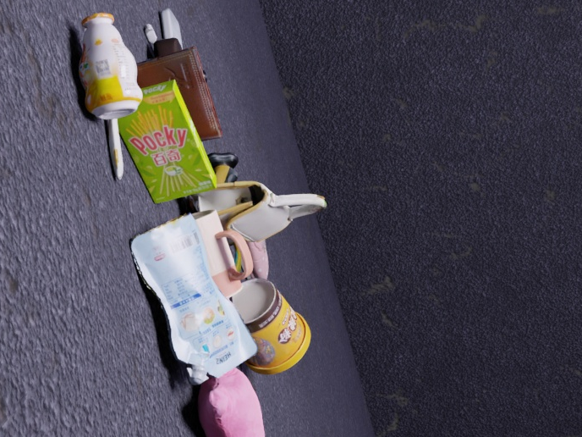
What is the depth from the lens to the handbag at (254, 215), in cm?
111.4
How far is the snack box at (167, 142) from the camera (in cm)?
94.5
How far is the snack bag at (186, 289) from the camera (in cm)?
90.2
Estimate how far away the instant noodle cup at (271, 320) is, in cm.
122.3
